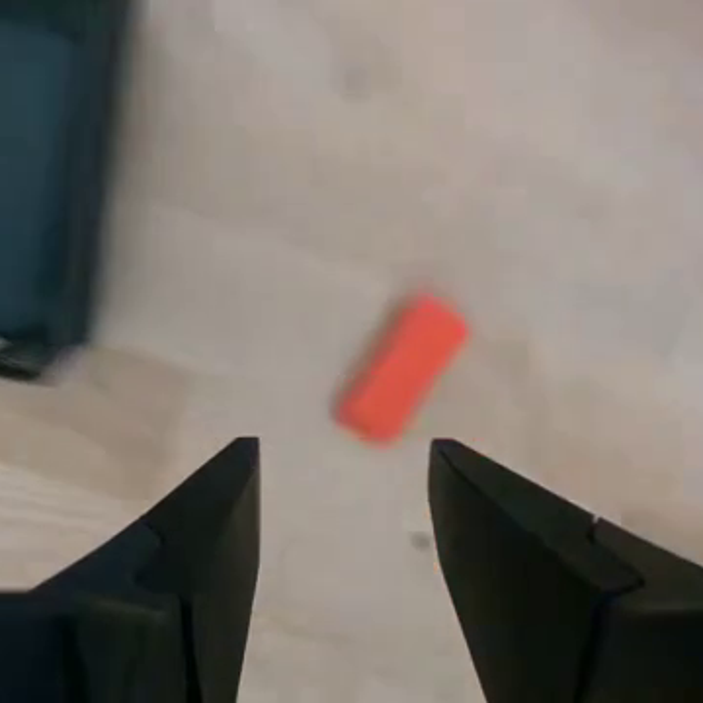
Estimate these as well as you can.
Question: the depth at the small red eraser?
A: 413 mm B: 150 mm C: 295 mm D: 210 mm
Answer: D

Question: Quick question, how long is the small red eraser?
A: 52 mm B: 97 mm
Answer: A

